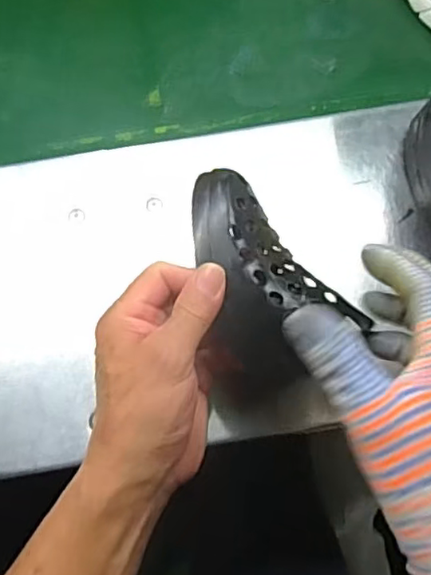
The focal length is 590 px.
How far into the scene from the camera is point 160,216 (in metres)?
0.45

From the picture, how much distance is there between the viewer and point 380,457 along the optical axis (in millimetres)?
294

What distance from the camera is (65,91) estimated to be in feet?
1.70

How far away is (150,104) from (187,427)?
0.31 metres

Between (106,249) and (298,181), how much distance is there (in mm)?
163

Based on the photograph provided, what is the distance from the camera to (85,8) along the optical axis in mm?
549

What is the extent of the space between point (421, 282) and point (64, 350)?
0.763 ft

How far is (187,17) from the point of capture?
21.61 inches

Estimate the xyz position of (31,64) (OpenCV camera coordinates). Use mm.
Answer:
(-178, -216, 525)

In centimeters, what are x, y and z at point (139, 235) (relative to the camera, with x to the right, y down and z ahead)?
(-6.0, -4.1, 44.5)

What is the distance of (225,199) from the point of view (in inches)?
14.58

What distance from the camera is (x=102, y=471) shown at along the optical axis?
0.31m

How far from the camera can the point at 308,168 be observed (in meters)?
0.48

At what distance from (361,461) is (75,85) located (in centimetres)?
40.1

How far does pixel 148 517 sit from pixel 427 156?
0.31 meters

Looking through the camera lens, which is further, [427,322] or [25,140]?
[25,140]

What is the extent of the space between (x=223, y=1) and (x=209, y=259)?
0.33 metres

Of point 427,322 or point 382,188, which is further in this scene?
point 382,188

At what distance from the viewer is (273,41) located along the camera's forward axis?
0.54 metres

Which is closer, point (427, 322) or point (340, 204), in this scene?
point (427, 322)

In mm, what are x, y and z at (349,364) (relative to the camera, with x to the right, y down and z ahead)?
(62, 35, 303)
